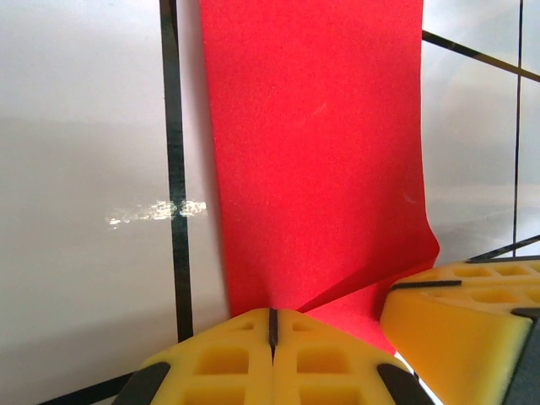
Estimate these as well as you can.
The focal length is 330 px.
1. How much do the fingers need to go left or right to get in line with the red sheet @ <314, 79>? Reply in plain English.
In the left-right direction, the red sheet @ <314, 79> is displaced from the claw by 1.2 cm to the right.
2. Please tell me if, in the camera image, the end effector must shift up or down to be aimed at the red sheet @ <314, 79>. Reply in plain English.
For pointing at the red sheet @ <314, 79>, the required shift in the wrist image is up.
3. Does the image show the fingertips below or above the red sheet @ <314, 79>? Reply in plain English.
The fingertips appear below the red sheet @ <314, 79> in the image.
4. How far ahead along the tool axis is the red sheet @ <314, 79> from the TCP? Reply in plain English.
Depth-wise, along the approach, the red sheet @ <314, 79> lies in front of the fingers by 3.8 cm.
